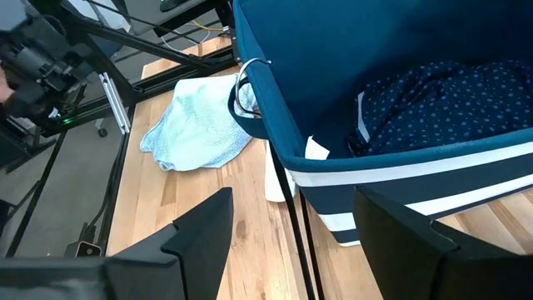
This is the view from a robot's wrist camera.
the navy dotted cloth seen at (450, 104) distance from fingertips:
33.1 cm
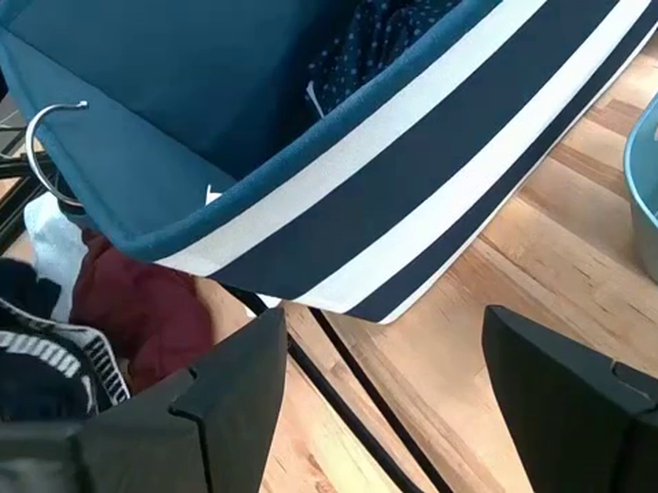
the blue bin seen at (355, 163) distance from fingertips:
6.9 cm
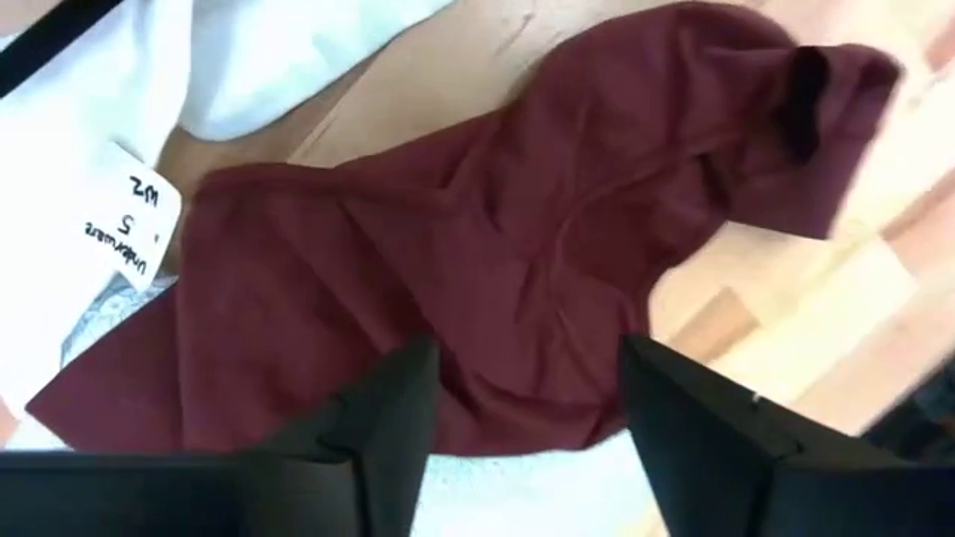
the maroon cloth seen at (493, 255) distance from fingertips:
6.0 cm
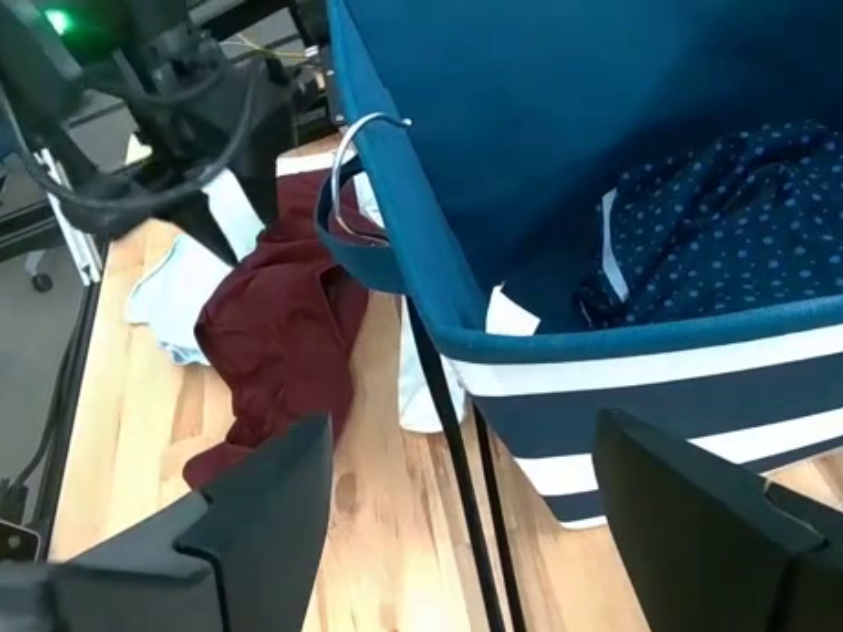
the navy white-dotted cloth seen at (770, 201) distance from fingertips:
33.8 cm
